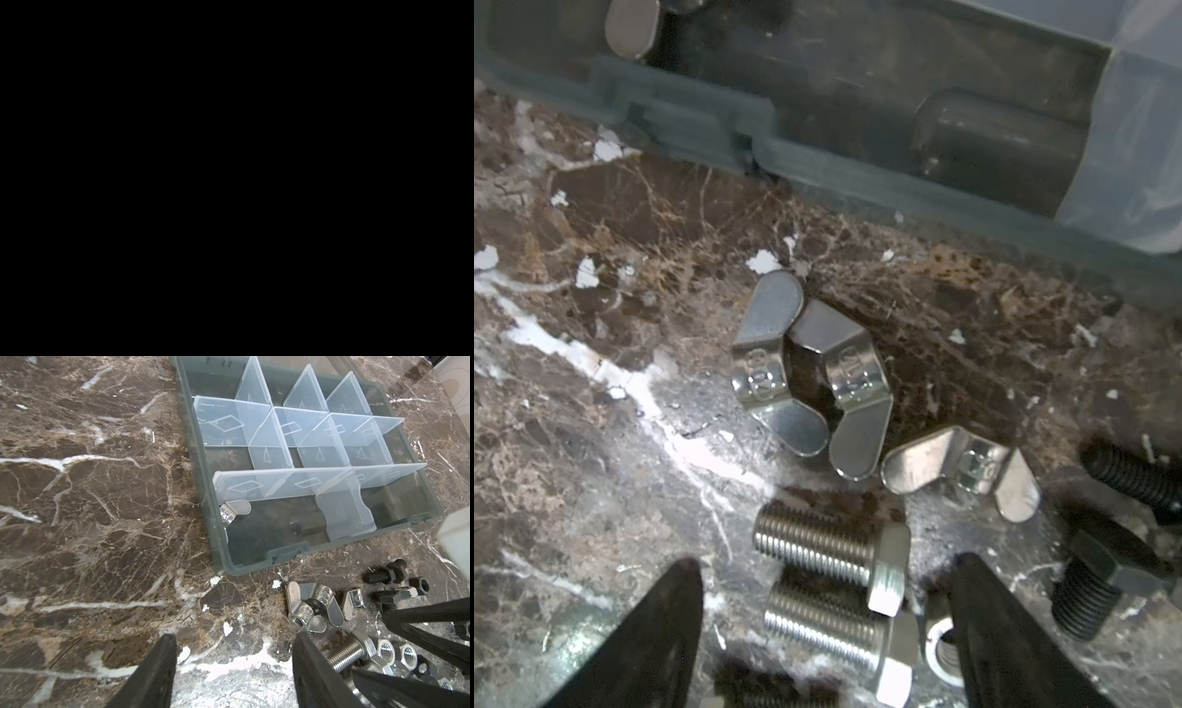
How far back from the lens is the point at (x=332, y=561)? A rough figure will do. 24 cm
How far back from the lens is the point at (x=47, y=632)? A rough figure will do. 13 cm
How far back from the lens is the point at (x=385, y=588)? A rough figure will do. 26 cm
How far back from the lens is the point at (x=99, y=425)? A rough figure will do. 19 cm
